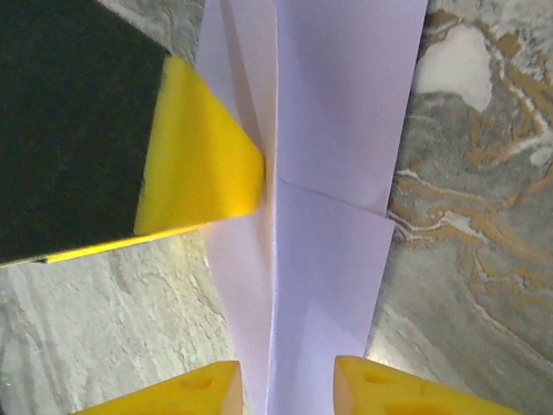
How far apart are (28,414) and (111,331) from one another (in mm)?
130

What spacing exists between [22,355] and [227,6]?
26.5 centimetres

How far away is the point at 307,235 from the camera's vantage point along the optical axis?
13.0 cm

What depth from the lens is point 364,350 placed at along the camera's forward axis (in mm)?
115

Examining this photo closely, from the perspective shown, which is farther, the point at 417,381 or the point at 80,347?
the point at 80,347

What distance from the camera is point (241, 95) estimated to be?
0.506 ft

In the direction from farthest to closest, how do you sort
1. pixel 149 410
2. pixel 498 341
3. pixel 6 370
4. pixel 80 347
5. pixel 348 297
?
1. pixel 6 370
2. pixel 80 347
3. pixel 348 297
4. pixel 498 341
5. pixel 149 410

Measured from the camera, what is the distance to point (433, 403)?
2.72 inches

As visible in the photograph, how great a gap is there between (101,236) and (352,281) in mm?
70

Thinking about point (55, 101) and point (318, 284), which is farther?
point (318, 284)

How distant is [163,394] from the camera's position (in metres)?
0.074

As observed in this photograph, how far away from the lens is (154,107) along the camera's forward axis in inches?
3.14

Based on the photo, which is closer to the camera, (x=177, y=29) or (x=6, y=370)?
(x=177, y=29)

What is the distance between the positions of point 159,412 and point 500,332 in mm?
72

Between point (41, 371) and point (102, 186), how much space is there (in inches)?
9.76

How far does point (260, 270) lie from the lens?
0.468ft

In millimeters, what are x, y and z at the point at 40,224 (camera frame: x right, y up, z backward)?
(-37, -3, -69)

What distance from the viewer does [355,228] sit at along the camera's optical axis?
0.119m

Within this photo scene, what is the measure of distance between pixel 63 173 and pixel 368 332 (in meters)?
0.083

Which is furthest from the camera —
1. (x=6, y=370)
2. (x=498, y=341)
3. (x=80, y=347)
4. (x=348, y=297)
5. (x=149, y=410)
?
(x=6, y=370)

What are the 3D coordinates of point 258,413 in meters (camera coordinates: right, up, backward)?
(-0.006, -0.067, -0.140)

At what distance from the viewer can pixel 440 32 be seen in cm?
10.6

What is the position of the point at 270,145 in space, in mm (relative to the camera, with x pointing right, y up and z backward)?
(-2, 20, -143)
